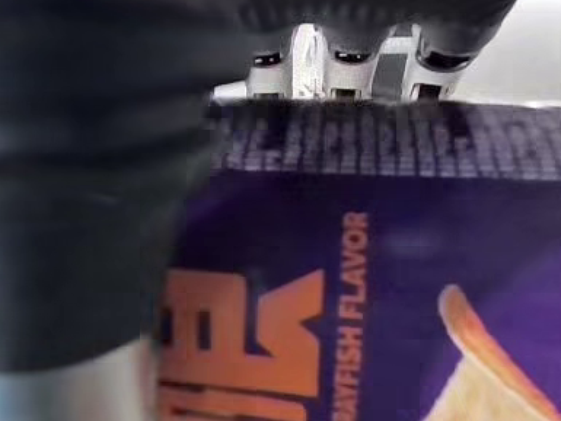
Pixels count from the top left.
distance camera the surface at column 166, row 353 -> Approx. 7.6 cm
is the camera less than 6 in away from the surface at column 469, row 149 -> Yes
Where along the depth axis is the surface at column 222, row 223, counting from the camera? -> Approx. 7.3 cm
